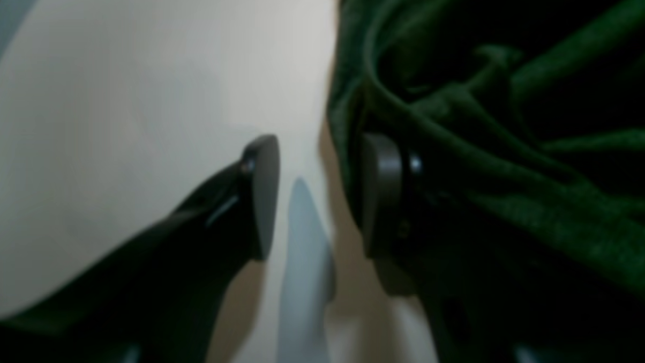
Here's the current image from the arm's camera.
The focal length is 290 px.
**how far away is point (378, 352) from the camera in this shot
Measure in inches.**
~4 inches.

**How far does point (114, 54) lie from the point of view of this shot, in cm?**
~14 centimetres.

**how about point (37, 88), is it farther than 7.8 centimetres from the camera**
Yes.

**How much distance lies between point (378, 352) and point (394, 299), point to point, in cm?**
~2 centimetres.

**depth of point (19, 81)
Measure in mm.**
~150 millimetres.

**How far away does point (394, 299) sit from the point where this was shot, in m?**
~0.10 metres.

